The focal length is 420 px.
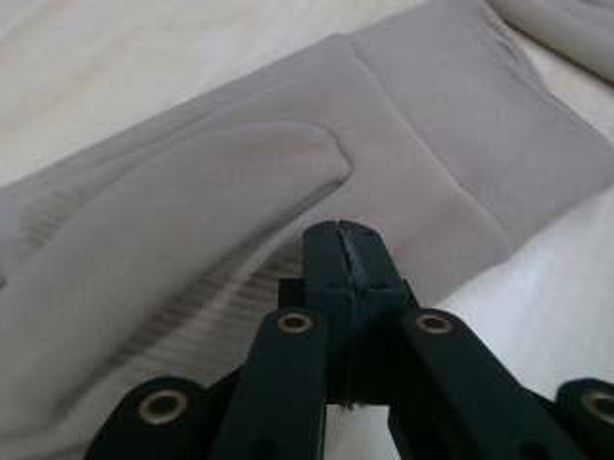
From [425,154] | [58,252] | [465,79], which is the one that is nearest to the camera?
[58,252]

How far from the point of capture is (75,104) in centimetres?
12.9

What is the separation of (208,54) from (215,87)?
0.014 m

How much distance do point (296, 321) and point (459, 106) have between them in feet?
0.297

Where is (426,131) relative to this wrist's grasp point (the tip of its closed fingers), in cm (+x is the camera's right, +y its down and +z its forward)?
(2.6, -3.6, 0.6)

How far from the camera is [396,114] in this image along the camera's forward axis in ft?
0.405

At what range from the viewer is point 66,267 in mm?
92

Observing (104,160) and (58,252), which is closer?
(58,252)

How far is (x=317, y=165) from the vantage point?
4.34 inches

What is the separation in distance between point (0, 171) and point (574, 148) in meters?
0.181

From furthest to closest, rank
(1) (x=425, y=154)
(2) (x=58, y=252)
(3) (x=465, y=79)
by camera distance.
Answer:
(3) (x=465, y=79) → (1) (x=425, y=154) → (2) (x=58, y=252)

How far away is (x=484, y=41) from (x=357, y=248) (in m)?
0.108

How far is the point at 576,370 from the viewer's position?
0.118m

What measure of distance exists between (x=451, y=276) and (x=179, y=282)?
64mm

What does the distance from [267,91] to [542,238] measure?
0.097 metres

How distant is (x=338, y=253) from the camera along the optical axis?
87 millimetres

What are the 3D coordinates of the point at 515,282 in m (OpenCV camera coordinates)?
(0.062, 0.016, 0.125)

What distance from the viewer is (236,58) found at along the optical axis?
0.141 metres

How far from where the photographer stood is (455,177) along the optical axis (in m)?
0.110

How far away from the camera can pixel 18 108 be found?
12.7 centimetres

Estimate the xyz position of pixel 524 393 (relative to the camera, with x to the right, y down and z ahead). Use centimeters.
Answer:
(2.8, 2.1, 5.4)

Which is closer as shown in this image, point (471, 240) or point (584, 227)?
point (471, 240)

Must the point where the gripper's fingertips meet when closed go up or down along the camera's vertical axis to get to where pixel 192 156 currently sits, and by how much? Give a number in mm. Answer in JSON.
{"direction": "up", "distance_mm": 27}

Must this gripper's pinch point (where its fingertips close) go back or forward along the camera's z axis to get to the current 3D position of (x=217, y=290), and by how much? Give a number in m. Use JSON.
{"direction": "back", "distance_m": 0.019}

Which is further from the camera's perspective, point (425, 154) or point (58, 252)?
point (425, 154)

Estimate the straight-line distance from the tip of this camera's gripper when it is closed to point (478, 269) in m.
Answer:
0.041

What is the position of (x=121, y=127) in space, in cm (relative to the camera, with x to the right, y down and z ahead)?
(-5.8, -3.2, 12.8)
